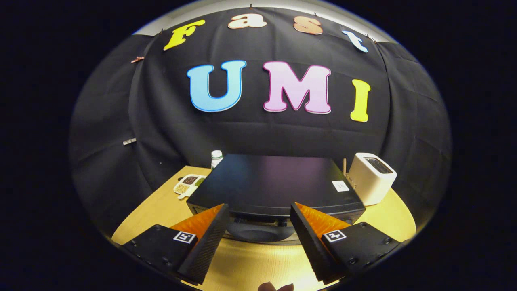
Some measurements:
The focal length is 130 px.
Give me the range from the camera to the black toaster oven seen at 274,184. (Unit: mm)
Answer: 248 millimetres
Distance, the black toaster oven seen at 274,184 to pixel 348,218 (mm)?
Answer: 166 millimetres
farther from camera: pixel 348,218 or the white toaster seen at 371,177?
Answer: the white toaster seen at 371,177
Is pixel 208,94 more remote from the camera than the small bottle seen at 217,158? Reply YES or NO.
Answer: YES
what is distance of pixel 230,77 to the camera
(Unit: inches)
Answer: 22.0 inches
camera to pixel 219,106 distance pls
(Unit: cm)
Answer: 62.3 centimetres
